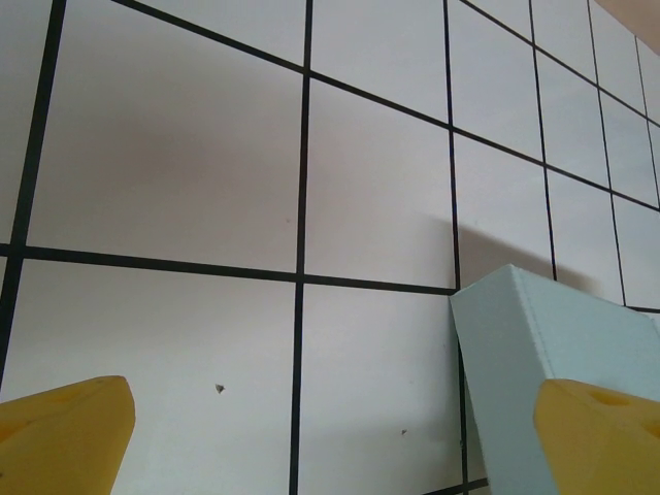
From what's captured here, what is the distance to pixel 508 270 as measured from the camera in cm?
19.5

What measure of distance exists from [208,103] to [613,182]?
0.353 metres

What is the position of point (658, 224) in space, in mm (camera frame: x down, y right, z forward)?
(-25, 322, 394)

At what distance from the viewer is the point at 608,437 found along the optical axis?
0.070 meters

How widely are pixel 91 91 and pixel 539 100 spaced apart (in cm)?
30.2

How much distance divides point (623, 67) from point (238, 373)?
1.562 ft

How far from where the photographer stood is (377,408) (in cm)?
18.8

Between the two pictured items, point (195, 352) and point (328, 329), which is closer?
point (195, 352)

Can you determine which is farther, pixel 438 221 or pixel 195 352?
pixel 438 221

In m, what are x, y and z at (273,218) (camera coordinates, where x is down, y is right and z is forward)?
(-0.014, -0.023, 0.175)

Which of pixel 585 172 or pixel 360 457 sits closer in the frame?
pixel 360 457

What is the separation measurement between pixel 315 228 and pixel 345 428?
8.9cm

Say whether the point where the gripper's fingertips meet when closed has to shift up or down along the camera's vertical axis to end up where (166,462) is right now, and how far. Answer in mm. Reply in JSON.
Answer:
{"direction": "down", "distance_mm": 39}

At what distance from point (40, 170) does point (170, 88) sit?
0.186ft

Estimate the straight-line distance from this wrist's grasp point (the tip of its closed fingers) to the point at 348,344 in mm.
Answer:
92

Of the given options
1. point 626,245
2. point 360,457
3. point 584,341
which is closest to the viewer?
point 360,457

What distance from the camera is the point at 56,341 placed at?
128 mm

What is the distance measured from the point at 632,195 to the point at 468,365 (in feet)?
0.943

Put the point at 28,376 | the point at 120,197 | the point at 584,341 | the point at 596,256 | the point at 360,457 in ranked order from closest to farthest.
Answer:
the point at 28,376 → the point at 120,197 → the point at 360,457 → the point at 584,341 → the point at 596,256

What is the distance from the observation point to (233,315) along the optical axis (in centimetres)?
15.9

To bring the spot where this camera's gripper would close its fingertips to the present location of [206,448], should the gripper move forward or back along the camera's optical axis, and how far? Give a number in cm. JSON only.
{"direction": "forward", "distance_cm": 5.2}

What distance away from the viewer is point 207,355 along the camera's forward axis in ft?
0.497

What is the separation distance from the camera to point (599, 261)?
32.0cm

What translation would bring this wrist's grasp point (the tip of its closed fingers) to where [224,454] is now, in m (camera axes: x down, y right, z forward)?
(0.041, -0.040, 0.055)

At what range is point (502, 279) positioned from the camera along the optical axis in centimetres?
19.6

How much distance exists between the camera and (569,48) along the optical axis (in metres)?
0.351

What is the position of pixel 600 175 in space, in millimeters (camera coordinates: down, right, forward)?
(-63, 232, 344)
